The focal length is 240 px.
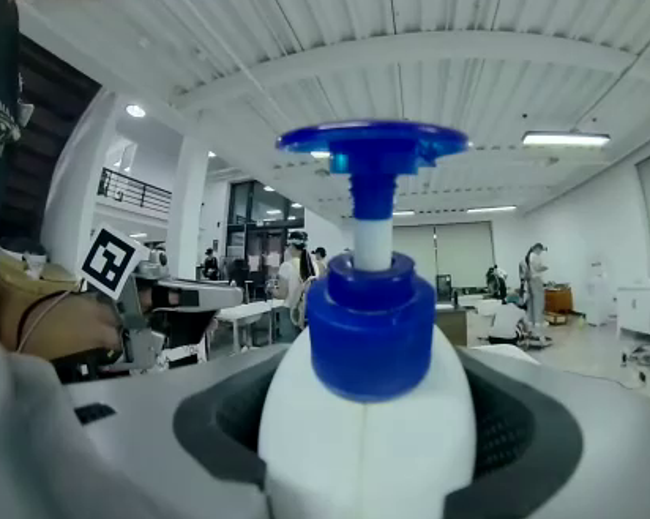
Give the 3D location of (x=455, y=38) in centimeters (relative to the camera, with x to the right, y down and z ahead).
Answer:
(84.7, -153.9, 108.1)

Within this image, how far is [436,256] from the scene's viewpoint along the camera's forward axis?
5793 mm

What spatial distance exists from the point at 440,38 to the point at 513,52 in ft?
1.78

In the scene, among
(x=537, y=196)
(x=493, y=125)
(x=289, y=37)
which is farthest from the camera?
(x=537, y=196)

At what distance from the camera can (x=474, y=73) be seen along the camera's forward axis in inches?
55.84

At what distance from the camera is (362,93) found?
193.5 centimetres

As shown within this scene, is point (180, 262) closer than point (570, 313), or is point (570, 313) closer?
point (180, 262)

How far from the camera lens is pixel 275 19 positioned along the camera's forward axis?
3.909 feet

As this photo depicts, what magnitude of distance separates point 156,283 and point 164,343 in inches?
3.03

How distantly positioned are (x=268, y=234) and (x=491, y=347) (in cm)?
721.5

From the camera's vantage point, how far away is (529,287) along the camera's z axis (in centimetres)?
341.4

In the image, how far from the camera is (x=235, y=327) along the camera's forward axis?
97.98 inches

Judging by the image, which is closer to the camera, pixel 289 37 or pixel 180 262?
pixel 289 37

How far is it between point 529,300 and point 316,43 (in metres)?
5.02

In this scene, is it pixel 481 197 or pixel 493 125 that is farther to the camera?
pixel 481 197

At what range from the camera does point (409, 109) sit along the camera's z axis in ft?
6.87

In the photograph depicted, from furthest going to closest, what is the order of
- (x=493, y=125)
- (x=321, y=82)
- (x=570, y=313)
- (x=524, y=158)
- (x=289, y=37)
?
(x=570, y=313), (x=524, y=158), (x=493, y=125), (x=321, y=82), (x=289, y=37)

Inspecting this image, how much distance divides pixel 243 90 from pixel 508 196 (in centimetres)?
542.7

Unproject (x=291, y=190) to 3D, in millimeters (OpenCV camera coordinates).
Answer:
(-665, -1298, 4432)

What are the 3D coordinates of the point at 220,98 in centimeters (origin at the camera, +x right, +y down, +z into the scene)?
(-99.0, -138.3, 181.4)

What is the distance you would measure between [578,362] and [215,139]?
489.0cm

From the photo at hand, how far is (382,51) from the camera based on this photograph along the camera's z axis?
1273 millimetres

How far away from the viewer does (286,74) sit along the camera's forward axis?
154.2cm
